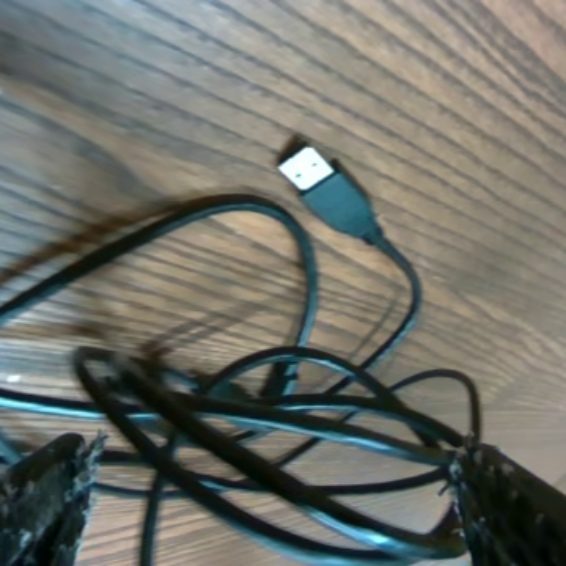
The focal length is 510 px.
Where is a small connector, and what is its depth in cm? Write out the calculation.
Pixel: (334, 197)
Edges: (316, 213), (351, 179)
Size in pixels = sqrt((351 - 316)**2 + (213 - 179)**2) = 49 px
Physical size ~ 1.5 cm
Depth = focal length * physical size / size in pixels = 510 * 1.5 / 49 = 15.6 cm
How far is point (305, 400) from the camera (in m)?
0.197
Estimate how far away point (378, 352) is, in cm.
25.9
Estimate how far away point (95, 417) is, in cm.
17.0
